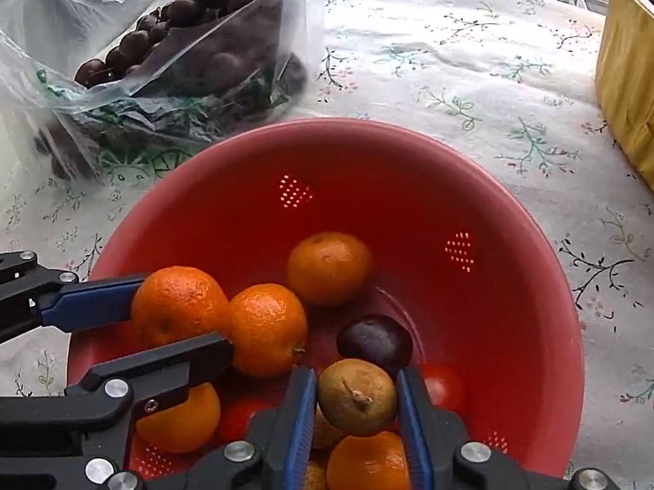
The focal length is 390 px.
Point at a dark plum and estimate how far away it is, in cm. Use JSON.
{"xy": [375, 340], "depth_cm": 15.4}
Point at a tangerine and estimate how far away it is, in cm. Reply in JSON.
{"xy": [180, 306], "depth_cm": 13.1}
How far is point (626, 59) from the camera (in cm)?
15.1
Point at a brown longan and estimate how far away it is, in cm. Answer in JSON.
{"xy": [356, 396], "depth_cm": 11.4}
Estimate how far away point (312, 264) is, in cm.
16.0
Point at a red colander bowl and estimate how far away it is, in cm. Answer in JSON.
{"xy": [514, 284], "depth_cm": 13.1}
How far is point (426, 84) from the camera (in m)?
0.229
